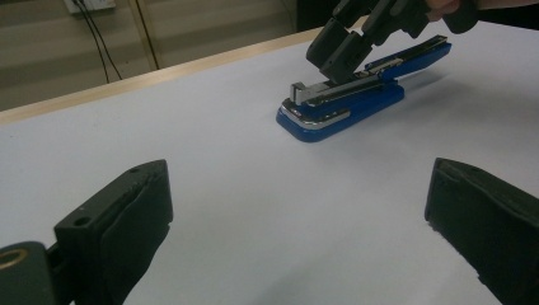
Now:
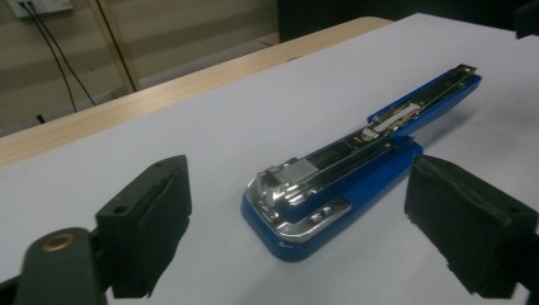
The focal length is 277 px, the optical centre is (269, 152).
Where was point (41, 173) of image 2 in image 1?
[135, 101]
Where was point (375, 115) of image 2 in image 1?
[370, 63]
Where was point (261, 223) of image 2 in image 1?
[291, 121]
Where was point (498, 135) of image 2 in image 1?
[463, 86]
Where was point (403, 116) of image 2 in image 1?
[390, 64]
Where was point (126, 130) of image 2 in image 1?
[189, 79]
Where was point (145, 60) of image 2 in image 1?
[174, 55]
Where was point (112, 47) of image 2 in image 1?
[146, 43]
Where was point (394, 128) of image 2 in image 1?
[382, 70]
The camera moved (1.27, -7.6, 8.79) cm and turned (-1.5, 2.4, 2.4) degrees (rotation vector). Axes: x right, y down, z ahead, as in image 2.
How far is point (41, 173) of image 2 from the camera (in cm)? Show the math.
Same point in image 1: (135, 101)
Lens distortion: small
Corrected for the turn = (135, 101) rotated by (1.5, -2.4, -2.4) degrees = (117, 98)
Disparity in x = 117 - 41 = 76 px
Pixels from centre = 117 - 269 = -152 px
Depth = (focal length * move right - pixels from centre * move ahead) / disparity = (277 * 1.27 - (-152) * 8.79) / 76 = (351.79 - (-1336.08)) / 76 = 1687.87 / 76 = 22.2 cm
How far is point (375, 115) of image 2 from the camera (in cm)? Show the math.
Same point in image 1: (370, 63)
Lens distortion: small
Corrected for the turn = (370, 63) rotated by (1.5, -2.4, -2.4) degrees = (354, 52)
Disparity in y = 52 - 115 = -63 px
Pixels from centre = 52 - 152 = -100 px
Depth = (focal length * move down - pixels from centre * move ahead) / disparity = (277 * (-7.6) - (-100) * 8.79) / (-63) = (-2105.2 - (-879)) / (-63) = -1226.2 / (-63) = 19.5 cm
